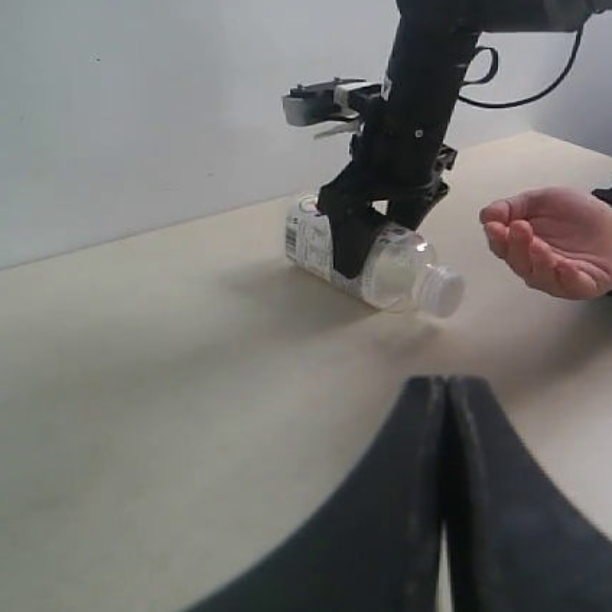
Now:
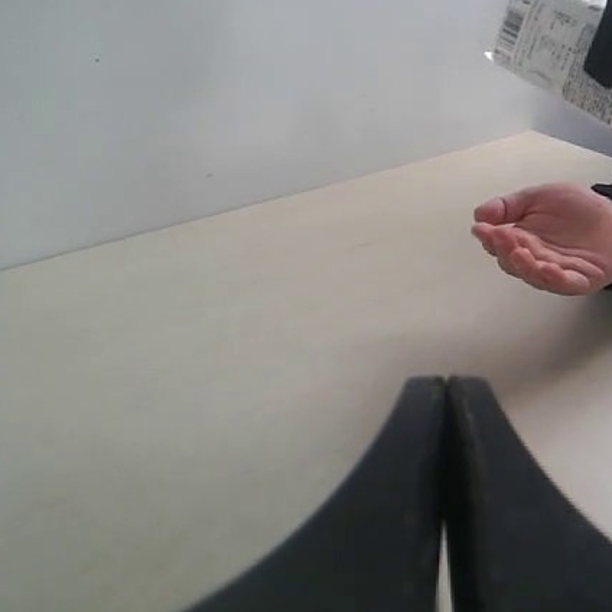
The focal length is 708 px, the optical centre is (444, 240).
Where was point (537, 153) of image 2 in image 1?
[538, 154]
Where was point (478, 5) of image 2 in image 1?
hidden
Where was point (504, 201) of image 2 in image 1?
[509, 203]
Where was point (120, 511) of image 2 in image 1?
[122, 511]
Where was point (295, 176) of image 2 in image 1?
[296, 178]
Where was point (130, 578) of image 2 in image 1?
[132, 577]
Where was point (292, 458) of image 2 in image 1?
[293, 458]
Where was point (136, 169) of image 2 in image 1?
[138, 171]
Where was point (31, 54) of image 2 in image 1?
[33, 56]
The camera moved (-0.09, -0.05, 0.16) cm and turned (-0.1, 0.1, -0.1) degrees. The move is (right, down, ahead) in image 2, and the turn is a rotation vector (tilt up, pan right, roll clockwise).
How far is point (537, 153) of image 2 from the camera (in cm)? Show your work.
In image 1: (538, 154)
Lens distortion: small
With the camera's turn undone = (538, 154) rotated by (0.1, -0.1, 0.1) degrees = (537, 153)
Disparity in x = 537 - 537 = 0 px, too small to triangulate
Estimated depth: about 99.2 cm
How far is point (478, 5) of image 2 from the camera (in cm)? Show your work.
In image 1: hidden, so can't triangulate
Estimated depth: about 89.3 cm
